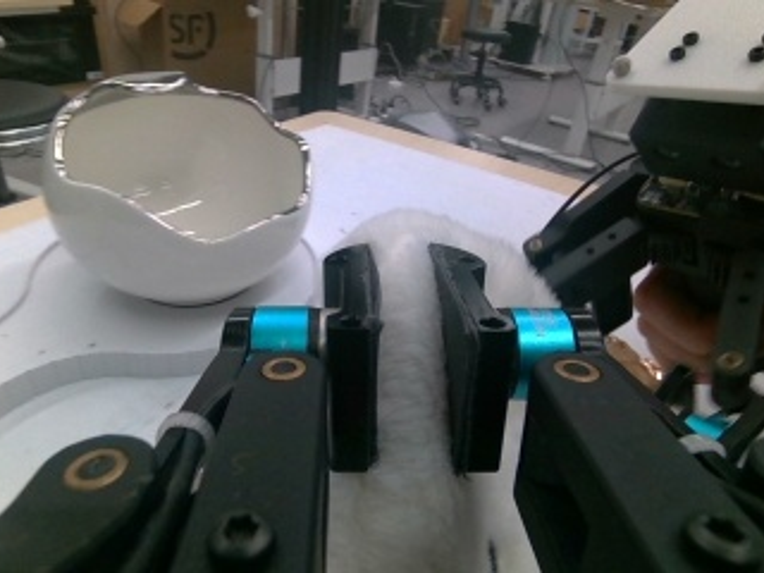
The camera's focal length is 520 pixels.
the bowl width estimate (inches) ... 5.1
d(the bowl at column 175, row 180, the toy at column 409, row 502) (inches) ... 11.4
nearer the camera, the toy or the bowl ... toy
